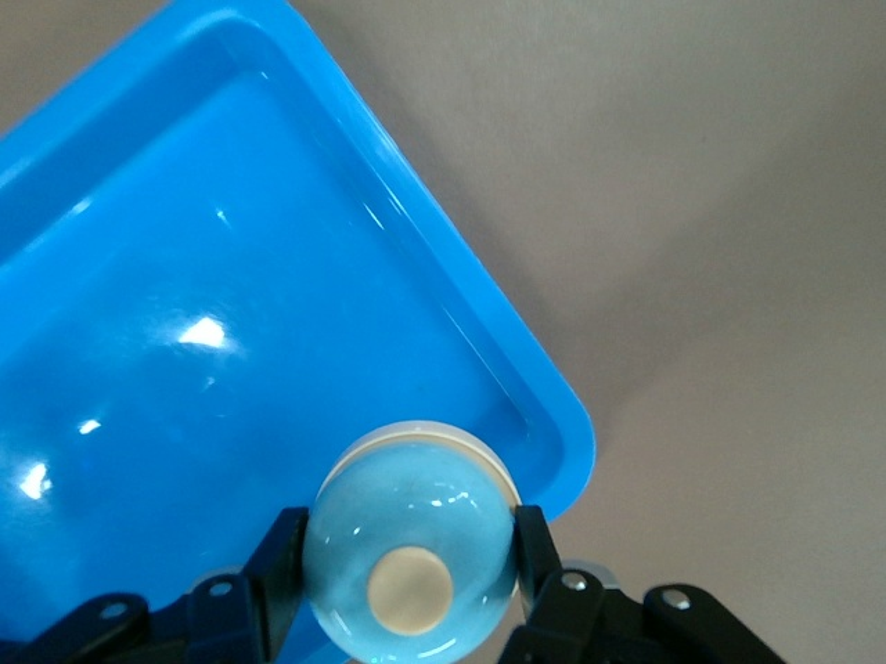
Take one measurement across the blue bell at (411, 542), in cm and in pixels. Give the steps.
Physical size ≈ 5.2 cm
Edges: (305, 542), (511, 542)
Apparent size = 511 − 305 = 206 px
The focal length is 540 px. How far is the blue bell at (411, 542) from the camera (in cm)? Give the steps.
Depth = focal length × physical size ÷ apparent size = 540 × 5.2 ÷ 206 = 13.6 cm
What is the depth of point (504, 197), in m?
0.248
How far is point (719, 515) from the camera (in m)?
0.273
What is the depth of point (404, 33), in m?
0.237
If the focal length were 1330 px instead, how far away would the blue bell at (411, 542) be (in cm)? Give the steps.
Depth = focal length × physical size ÷ apparent size = 1330 × 5.2 ÷ 206 = 33.6 cm
